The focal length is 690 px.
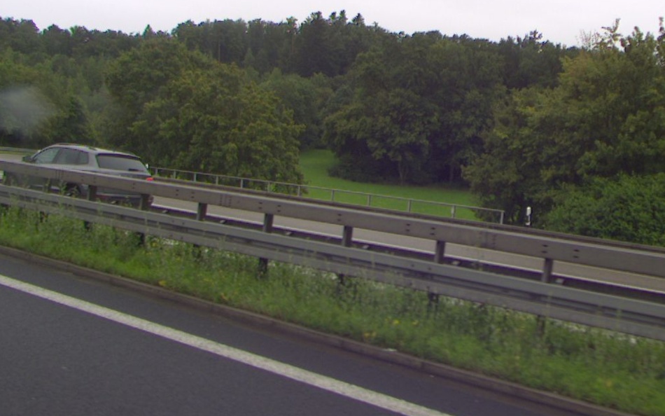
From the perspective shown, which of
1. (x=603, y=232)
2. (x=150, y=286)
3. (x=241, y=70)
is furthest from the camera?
(x=241, y=70)

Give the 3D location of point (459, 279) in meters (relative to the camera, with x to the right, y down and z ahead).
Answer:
(1.33, 0.71, 7.09)

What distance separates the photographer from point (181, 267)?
30.3ft

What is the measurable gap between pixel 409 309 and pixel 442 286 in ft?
1.89

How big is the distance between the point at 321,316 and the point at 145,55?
140 feet

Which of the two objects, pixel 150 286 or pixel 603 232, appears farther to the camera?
pixel 603 232

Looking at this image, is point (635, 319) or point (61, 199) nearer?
point (635, 319)

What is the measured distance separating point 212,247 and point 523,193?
77.9 feet

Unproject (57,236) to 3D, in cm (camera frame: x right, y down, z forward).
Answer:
(-413, 42, 1127)

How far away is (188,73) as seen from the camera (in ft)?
147

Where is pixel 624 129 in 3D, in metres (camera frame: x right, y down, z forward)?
(10.63, -2.75, 23.98)

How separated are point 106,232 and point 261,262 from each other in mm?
4420

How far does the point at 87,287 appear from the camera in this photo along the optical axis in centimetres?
913

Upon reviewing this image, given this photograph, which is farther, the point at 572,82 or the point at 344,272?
the point at 572,82

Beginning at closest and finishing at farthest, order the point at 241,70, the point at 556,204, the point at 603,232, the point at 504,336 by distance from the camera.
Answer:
the point at 504,336 → the point at 603,232 → the point at 556,204 → the point at 241,70

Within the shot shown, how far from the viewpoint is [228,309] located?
8317mm

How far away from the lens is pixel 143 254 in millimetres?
10161

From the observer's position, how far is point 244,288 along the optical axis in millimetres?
8644

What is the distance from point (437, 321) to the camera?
711cm

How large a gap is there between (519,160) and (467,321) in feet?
83.6

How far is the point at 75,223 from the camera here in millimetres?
11167

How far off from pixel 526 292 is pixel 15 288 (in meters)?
5.79

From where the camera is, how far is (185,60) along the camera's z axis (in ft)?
158
